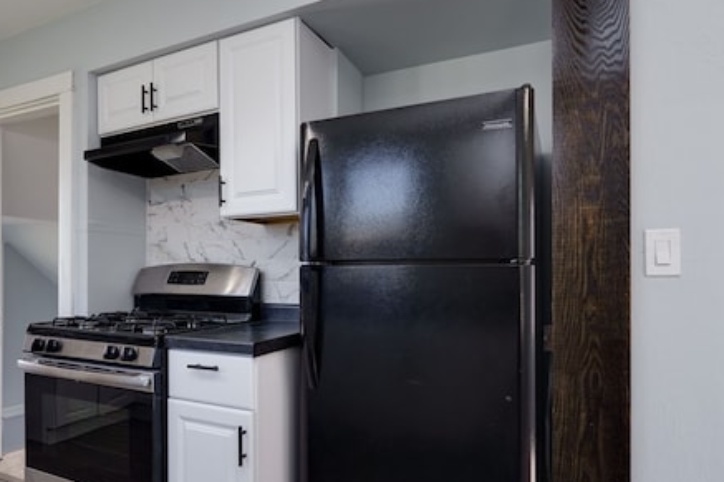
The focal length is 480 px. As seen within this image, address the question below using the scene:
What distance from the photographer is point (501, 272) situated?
141cm

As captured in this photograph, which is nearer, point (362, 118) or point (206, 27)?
point (362, 118)

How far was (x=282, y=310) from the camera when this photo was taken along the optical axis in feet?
7.28

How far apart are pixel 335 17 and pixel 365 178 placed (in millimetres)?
758

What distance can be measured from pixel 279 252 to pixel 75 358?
3.15ft

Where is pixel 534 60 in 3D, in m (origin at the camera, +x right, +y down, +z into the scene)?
(0.73, -0.76, 2.18)

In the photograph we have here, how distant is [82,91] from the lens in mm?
2381

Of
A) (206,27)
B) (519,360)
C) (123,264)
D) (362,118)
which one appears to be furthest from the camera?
(123,264)

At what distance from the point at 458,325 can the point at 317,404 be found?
56 centimetres

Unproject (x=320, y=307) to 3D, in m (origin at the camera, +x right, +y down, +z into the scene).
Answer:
(-0.15, 0.23, 1.63)

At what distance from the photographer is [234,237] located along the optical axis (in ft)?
7.79

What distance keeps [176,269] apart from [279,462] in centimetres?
122

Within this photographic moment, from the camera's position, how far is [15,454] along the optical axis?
2878mm

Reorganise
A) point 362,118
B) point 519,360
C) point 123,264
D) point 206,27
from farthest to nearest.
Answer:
point 123,264, point 206,27, point 362,118, point 519,360

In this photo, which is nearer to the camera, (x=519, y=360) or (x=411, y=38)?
(x=519, y=360)

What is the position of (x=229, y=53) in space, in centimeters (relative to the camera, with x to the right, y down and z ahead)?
(-56, -78, 204)

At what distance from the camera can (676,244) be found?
1363 millimetres

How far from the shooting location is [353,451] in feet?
5.06

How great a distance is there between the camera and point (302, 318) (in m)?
1.66

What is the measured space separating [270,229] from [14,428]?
8.85ft

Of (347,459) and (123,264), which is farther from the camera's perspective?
(123,264)

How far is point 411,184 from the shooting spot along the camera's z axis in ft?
5.05

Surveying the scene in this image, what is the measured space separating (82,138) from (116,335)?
1.19m
